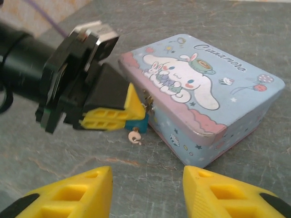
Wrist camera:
Measured against the claw, the padlock at (136, 125) lies left.
The Euclidean distance from the gripper fingertips to the key at (134, 135) is 102 millimeters.
The distance from the camera to the padlock at (136, 125) is 194 millimeters.
